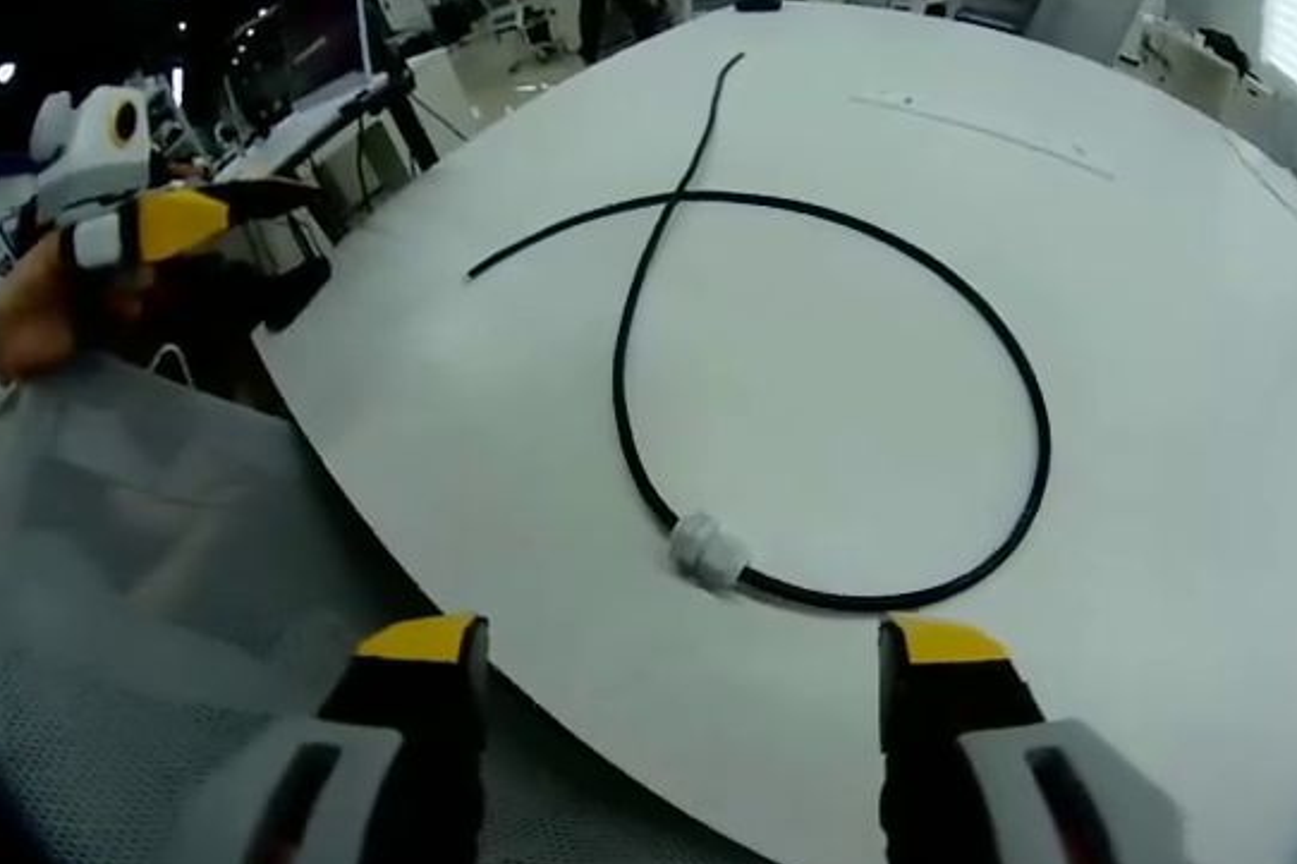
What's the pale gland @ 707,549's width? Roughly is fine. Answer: 3 centimetres
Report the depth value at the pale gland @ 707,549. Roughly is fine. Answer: 19 centimetres
